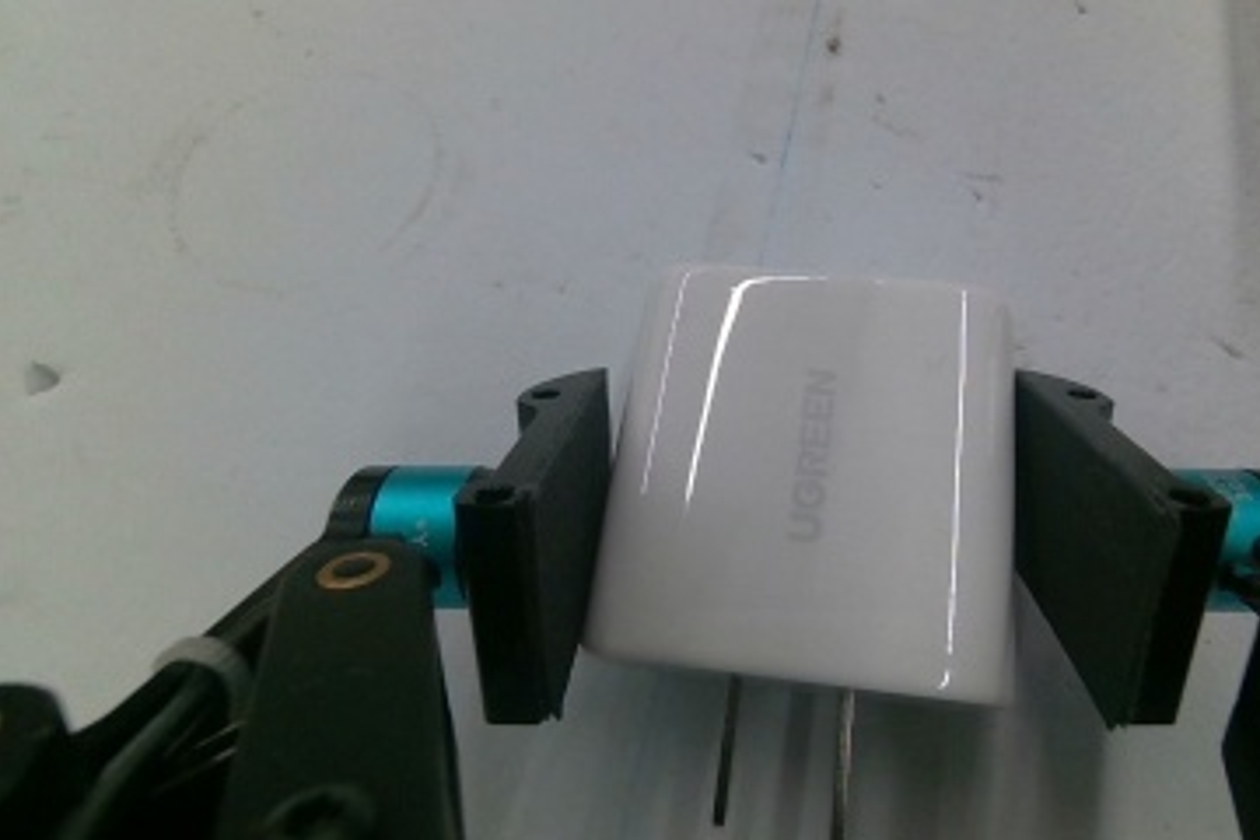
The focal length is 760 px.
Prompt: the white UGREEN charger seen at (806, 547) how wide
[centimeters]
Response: 4

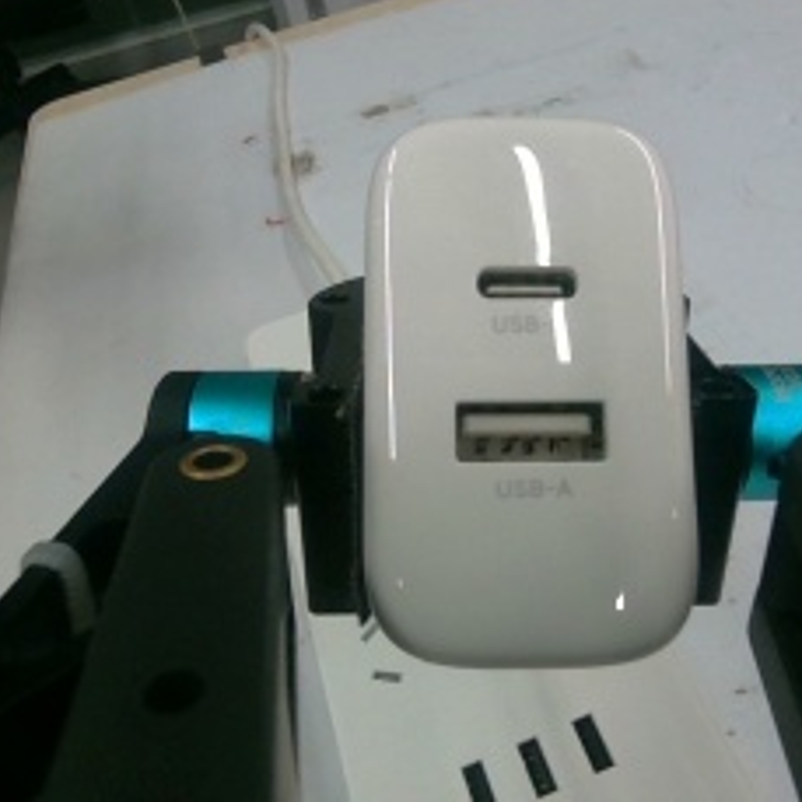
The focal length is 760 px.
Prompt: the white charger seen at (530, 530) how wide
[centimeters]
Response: 3

